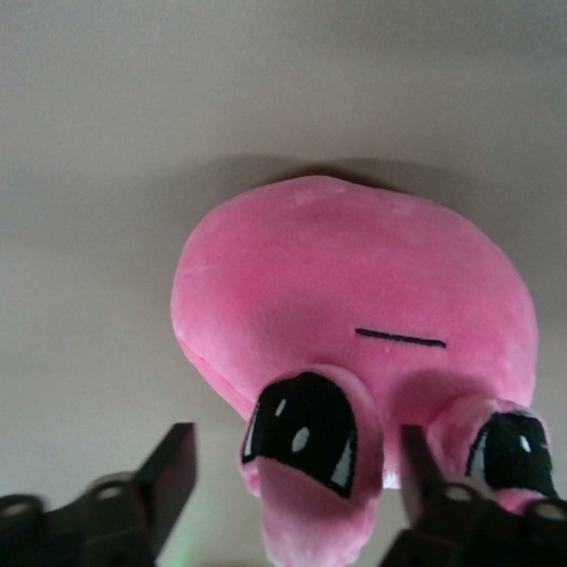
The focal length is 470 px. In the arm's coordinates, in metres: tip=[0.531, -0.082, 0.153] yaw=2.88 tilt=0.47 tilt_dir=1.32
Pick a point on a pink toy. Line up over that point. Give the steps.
Pink toy: pixel (349, 312)
Spot straight below the gripper: (307, 247)
Error right in the image ≈ 0.020 m
Error up in the image ≈ 0.037 m (as if seen from straight overhead; perspective puts the point's pixel below the landing spot)
Image right, in the arm's axes = (cos(yaw), sin(yaw)) = (cos(2.88), sin(2.88)) = (-0.966, 0.259)
Image up, in the arm's axes = (-sin(yaw), cos(yaw)) = (-0.259, -0.966)
Move = error right × image right + error up × image up = 0.020 × (-0.966, 0.259) + 0.037 × (-0.259, -0.966) = (-0.029, -0.031) m
Target = tip + move = (0.531, -0.082) + (-0.029, -0.031) = (0.502, -0.113) m
Length of the move = √((-0.029)² + (-0.031)²) = 0.042 m
Lined up before moving (within 0.02 m)? 0.042 ≥ 0.02, so no
